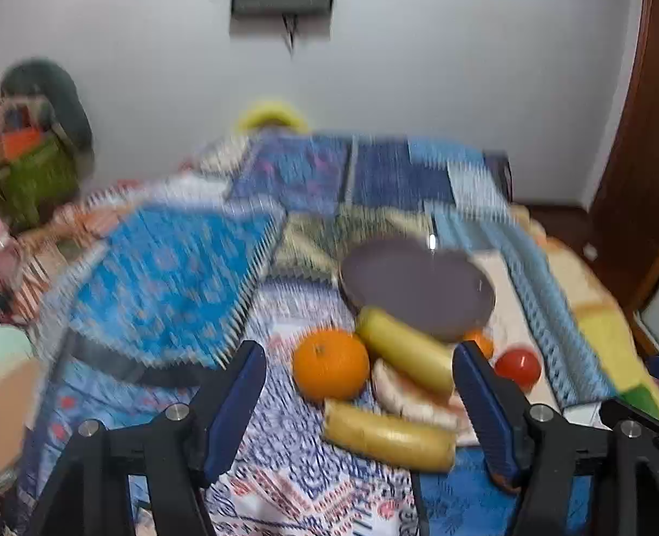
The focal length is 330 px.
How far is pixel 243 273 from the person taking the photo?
392 millimetres

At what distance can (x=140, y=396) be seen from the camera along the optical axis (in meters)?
0.27

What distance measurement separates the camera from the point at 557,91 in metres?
1.33

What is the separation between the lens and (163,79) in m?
1.13

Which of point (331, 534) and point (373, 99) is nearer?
point (331, 534)

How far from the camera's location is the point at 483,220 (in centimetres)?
56.0

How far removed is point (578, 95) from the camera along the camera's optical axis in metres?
1.34

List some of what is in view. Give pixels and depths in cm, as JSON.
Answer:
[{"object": "banana", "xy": [390, 433], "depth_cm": 22.4}]

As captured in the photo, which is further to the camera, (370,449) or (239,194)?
(239,194)

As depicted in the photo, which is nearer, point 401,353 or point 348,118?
point 401,353

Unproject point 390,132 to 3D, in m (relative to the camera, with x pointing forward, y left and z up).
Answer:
(1.442, -0.275, 0.629)

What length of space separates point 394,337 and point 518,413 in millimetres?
216

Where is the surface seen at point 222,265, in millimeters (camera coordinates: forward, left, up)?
(409, 136, 3)

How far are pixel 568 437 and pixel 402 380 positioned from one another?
0.750 ft

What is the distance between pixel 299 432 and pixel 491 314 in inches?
10.51

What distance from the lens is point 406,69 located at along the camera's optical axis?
125.2 cm

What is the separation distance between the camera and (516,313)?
37.5 centimetres

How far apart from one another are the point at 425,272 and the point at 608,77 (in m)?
2.14
